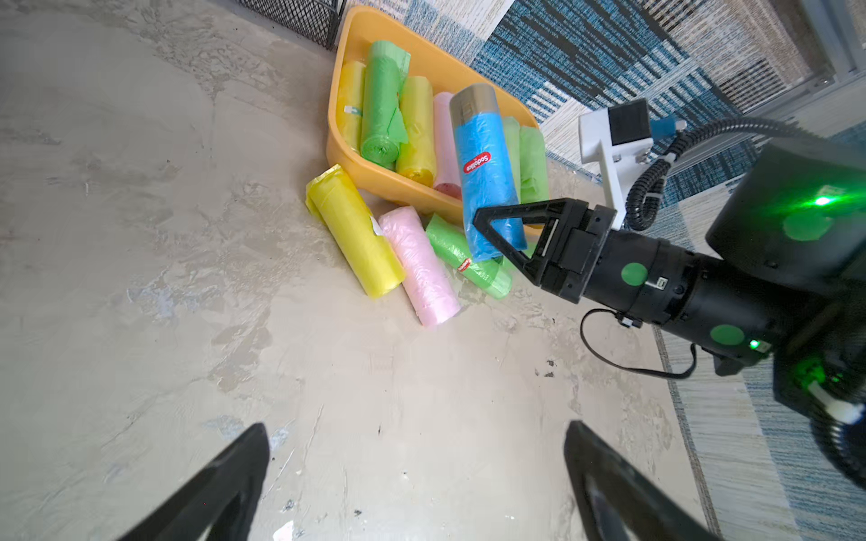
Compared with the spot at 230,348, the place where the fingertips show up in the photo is lower.
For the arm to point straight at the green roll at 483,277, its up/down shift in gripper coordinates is 10.9 cm down.
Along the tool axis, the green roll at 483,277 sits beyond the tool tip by 28.8 cm.
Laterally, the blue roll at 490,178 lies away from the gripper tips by 6.7 cm right.
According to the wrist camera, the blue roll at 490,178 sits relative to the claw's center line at 2.6 cm up.
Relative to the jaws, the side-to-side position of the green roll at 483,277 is 8.6 cm right.
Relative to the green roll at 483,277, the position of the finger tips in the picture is lower.
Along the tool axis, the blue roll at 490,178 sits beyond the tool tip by 22.5 cm.
